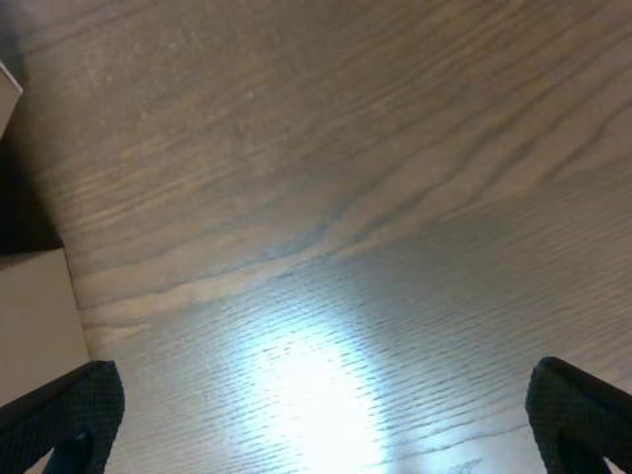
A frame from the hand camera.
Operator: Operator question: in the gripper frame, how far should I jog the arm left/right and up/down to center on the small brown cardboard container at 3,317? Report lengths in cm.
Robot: left: 17.7 centimeters, down: 6.8 centimeters
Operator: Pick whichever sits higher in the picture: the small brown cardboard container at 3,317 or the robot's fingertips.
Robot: the small brown cardboard container at 3,317
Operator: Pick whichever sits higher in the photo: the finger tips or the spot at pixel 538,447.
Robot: the finger tips
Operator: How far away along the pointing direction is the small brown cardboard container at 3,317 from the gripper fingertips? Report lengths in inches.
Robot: approximately 4.7 inches
